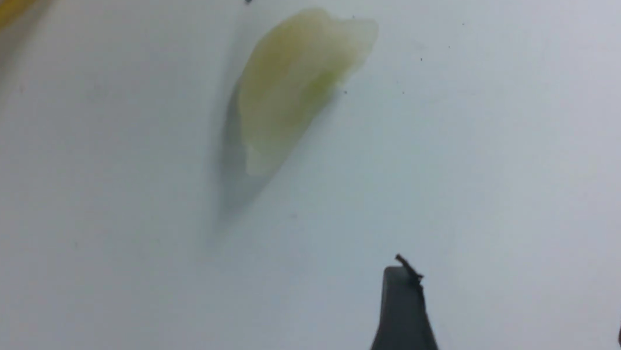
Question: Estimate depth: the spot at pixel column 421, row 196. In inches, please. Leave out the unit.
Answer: 8.0

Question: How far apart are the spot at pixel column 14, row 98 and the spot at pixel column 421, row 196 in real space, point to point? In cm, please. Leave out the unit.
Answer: 14.7

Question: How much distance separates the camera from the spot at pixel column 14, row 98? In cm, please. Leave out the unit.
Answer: 17.9

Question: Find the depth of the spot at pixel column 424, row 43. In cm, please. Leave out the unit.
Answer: 19.3

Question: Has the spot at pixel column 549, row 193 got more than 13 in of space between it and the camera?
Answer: No

